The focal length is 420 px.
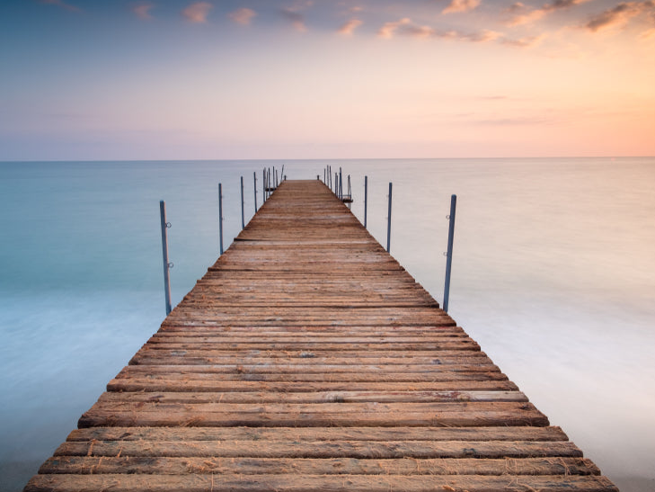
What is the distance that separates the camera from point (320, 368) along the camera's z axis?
121 inches

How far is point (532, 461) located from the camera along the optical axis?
2168 mm

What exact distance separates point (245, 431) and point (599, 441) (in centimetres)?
563

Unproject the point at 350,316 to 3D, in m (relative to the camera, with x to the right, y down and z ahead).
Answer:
(0.22, 0.69, 4.19)

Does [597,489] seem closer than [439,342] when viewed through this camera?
Yes

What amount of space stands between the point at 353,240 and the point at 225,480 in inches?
240

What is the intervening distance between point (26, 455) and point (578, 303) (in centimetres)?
1223

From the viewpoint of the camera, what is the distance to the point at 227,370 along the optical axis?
2.98 meters

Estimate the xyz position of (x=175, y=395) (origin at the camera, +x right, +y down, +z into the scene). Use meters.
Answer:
(-0.98, 0.96, 2.64)

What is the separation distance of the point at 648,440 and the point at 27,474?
25.7 feet

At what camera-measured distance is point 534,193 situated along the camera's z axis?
125ft

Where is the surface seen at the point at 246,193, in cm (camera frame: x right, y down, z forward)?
(-856, -543, 4322)

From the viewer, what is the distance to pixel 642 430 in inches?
241

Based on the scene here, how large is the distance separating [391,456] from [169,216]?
25892 mm

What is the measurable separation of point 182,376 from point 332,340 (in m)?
1.28

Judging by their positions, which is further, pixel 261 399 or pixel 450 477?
pixel 261 399

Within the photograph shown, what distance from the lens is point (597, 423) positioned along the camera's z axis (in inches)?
249

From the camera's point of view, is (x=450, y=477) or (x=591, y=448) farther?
(x=591, y=448)

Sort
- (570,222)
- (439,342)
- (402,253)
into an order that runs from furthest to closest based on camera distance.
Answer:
(570,222) > (402,253) > (439,342)

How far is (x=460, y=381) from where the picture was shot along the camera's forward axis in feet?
9.67

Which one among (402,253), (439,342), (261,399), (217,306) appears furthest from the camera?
(402,253)

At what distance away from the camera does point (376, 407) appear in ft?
8.46

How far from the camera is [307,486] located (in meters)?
1.94
